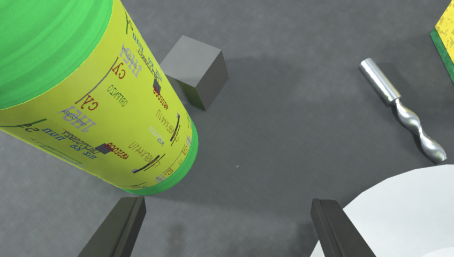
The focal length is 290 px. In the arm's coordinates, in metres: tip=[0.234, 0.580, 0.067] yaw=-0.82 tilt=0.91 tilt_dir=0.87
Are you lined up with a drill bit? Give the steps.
Drill bit: at (402, 111)
Going straight down, the gripper lands at: (245, 225)
Error right in the picture ≈ 0.093 m
Error up in the picture ≈ 0.061 m
Picture right, in the arm's axes = (cos(yaw), sin(yaw)) = (cos(-0.82), sin(-0.82)) = (0.682, -0.731)
Picture up, in the arm's axes = (-sin(yaw), cos(yaw)) = (0.731, 0.682)
Move = error right × picture right + error up × picture up = 0.093 × (0.682, -0.731) + 0.061 × (0.731, 0.682) = (0.108, -0.026) m
Goal = tip + move = (0.234, 0.580) + (0.108, -0.026) = (0.342, 0.554) m
Length of the move = √(0.108² + (-0.026)²) = 0.111 m
Lined up (within 0.02 m)? 0.111 ≥ 0.02, so no
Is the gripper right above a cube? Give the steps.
Cube: at (195, 72)
Going straight down, the gripper lands at: (245, 225)
Error right in the picture ≈ -0.026 m
Error up in the picture ≈ 0.084 m
Picture right, in the arm's axes = (cos(yaw), sin(yaw)) = (cos(-0.82), sin(-0.82)) = (0.682, -0.731)
Picture up, in the arm's axes = (-sin(yaw), cos(yaw)) = (0.731, 0.682)
Move = error right × picture right + error up × picture up = -0.026 × (0.682, -0.731) + 0.084 × (0.731, 0.682) = (0.044, 0.076) m
Goal = tip + move = (0.234, 0.580) + (0.044, 0.076) = (0.278, 0.656) m
Length of the move = √(0.044² + 0.076²) = 0.088 m
Lined up (within 0.02 m)? 0.088 ≥ 0.02, so no
